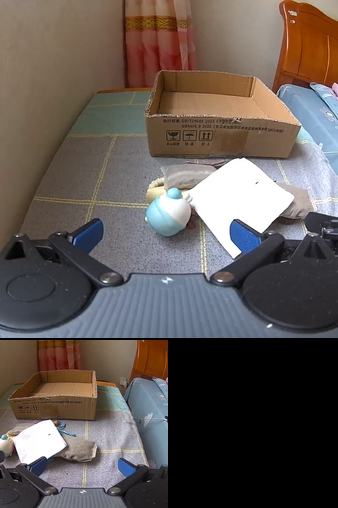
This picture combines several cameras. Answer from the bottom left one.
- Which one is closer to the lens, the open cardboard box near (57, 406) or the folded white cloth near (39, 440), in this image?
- the folded white cloth
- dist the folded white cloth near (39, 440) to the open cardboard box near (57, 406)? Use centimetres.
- 10.0 cm
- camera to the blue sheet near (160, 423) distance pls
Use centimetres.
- 55.6 cm
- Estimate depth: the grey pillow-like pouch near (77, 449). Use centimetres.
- 21.0 cm
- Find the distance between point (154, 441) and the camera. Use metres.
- 0.585 m
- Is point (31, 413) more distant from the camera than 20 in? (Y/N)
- N
